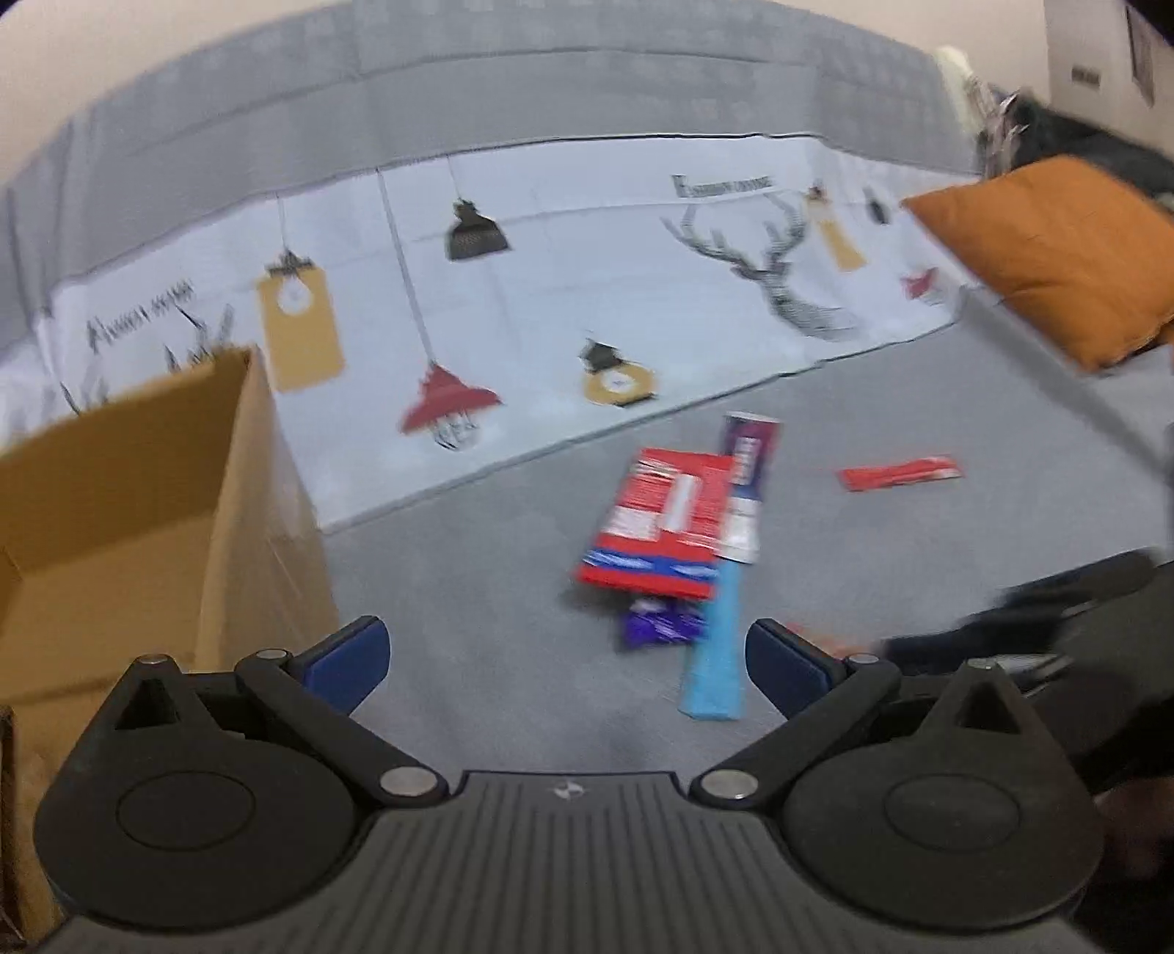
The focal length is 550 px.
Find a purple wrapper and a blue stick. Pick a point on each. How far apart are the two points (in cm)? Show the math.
Purple wrapper: pixel (660, 627), depth ~ 24.8 cm
Blue stick: pixel (716, 660), depth ~ 24.0 cm
Gap across the image ~ 3.0 cm
Depth gap = 24.8 - 24.0 = 0.8 cm
Total distance = sqrt(gap across the image**2 + depth gap**2) = sqrt(3.0**2 + 0.8**2) = 3.1 cm
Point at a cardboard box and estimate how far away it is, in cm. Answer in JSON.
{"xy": [140, 506], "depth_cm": 28.3}
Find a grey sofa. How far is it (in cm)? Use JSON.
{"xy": [469, 601], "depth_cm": 28.6}
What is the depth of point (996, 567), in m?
0.26
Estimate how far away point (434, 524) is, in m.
0.34
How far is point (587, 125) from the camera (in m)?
0.48
